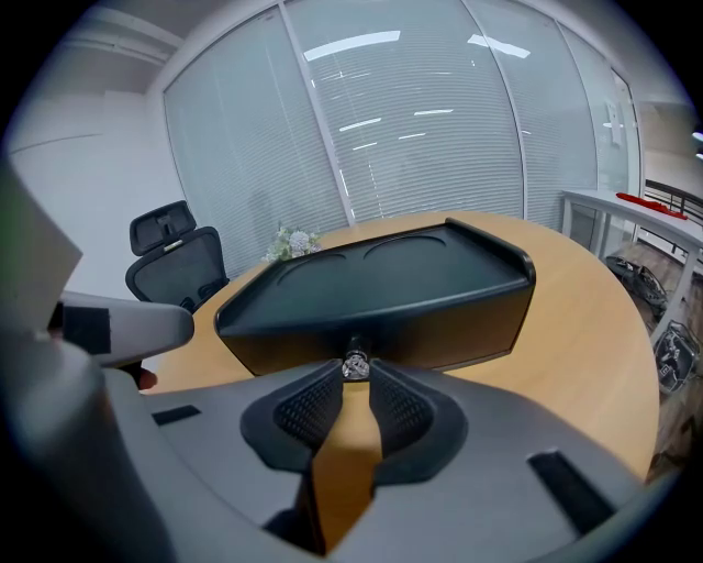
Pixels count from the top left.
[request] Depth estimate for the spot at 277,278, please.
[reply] 184 millimetres or so.
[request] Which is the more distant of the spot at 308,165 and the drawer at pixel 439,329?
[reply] It would be the spot at 308,165.
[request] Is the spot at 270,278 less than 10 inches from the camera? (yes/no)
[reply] yes
